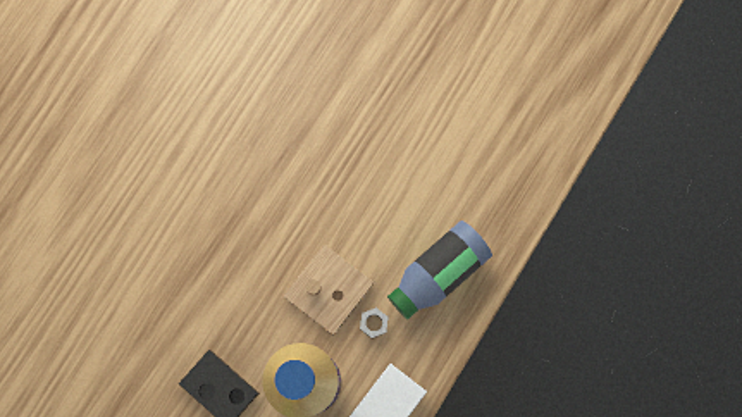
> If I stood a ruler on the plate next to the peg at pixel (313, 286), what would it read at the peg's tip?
2 cm.
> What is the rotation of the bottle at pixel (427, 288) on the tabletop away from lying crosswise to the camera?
41 degrees.
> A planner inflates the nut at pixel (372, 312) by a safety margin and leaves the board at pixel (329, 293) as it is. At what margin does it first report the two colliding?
1 cm.
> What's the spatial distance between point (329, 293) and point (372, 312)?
5 cm.
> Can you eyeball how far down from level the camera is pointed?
77 degrees.
